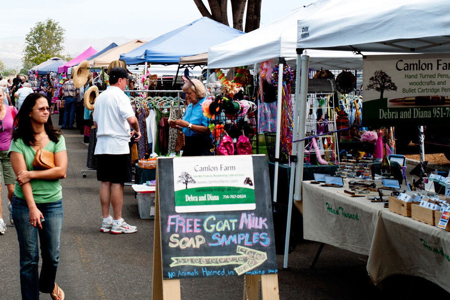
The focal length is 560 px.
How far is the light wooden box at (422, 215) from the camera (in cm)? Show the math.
Opposite edges: (410, 204), (434, 225)
Physical size ≈ 22.6 cm
Size in the image = √((434 − 410)² + (225 − 204)²) = 32 px
Depth = focal length × physical size / size in the image = 560 × 22.6 / 32 = 395.5 cm
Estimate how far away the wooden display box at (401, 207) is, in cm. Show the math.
Opposite edges: (388, 202), (411, 210)
Physical size ≈ 18.4 cm
Size in the image = √((411 − 388)² + (210 − 202)²) = 24 px
Depth = focal length × physical size / size in the image = 560 × 18.4 / 24 = 429.3 cm
